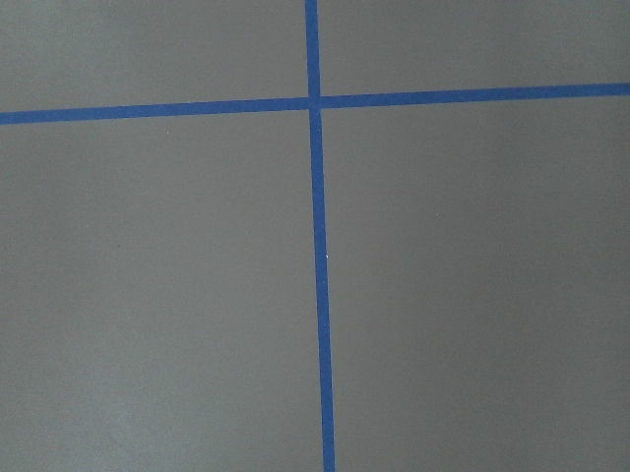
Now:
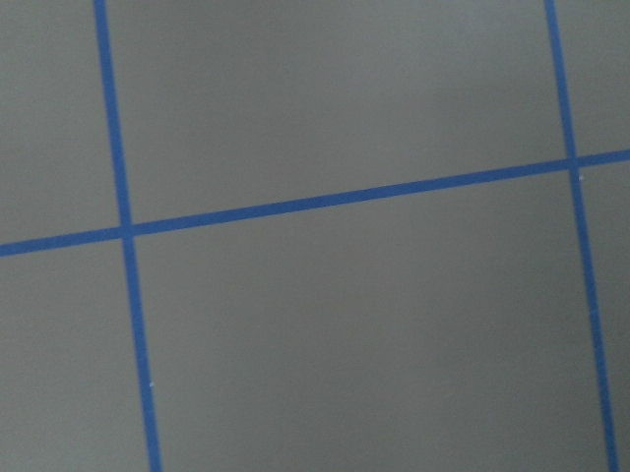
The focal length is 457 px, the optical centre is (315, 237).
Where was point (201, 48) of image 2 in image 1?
out of view
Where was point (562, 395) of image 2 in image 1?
out of view
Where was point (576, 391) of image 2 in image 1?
out of view
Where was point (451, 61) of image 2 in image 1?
out of view
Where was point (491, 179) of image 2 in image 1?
out of view
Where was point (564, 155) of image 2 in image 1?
out of view
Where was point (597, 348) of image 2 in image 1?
out of view
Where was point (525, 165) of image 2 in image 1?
out of view
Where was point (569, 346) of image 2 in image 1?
out of view
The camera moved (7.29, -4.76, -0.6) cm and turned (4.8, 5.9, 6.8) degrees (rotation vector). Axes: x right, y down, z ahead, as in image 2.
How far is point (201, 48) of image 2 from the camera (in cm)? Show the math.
Match in image 1: out of view, so can't triangulate
Depth by eye ≈ 38.9 cm
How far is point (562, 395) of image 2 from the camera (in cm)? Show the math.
Match in image 1: out of view, so can't triangulate
Depth by eye ≈ 41.1 cm
